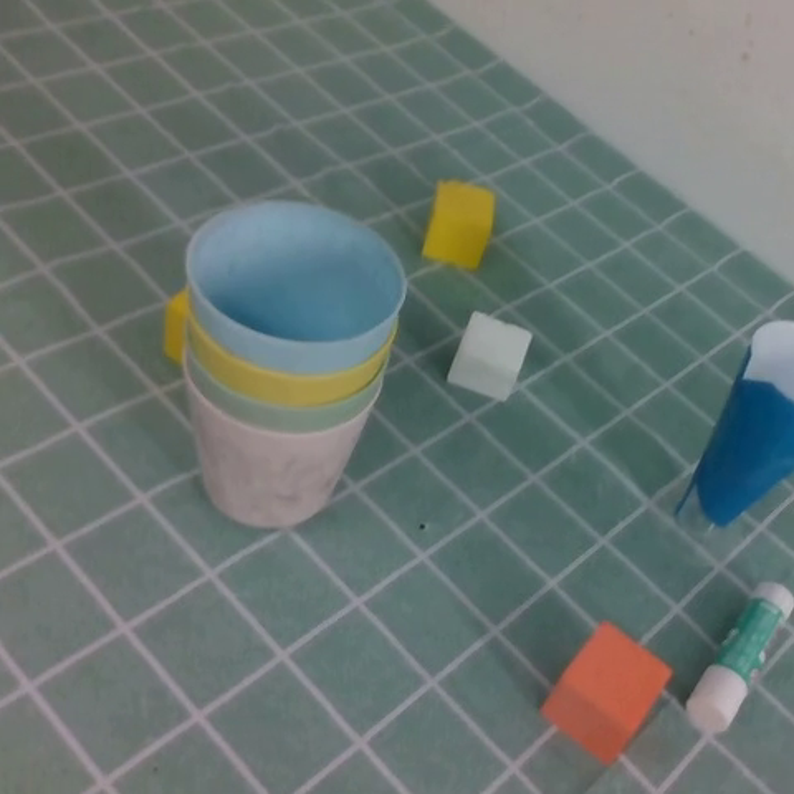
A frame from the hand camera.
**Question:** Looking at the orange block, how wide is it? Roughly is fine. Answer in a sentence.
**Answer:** The breadth of the orange block is about 3 centimetres.

